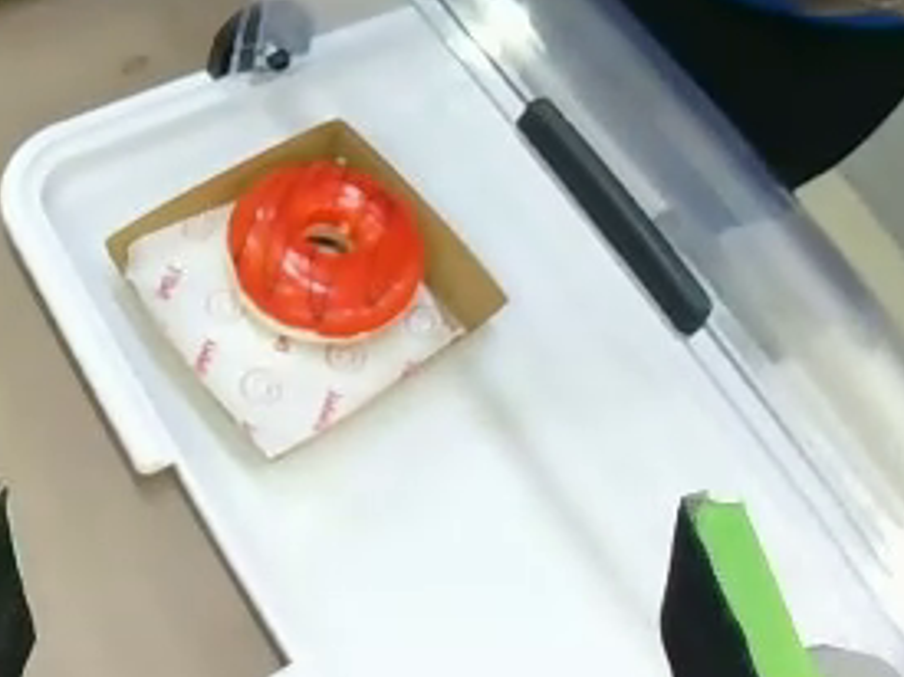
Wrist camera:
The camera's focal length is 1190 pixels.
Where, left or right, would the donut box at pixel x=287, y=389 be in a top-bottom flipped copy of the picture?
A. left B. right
A
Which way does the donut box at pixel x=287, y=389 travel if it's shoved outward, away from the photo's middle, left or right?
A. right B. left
B
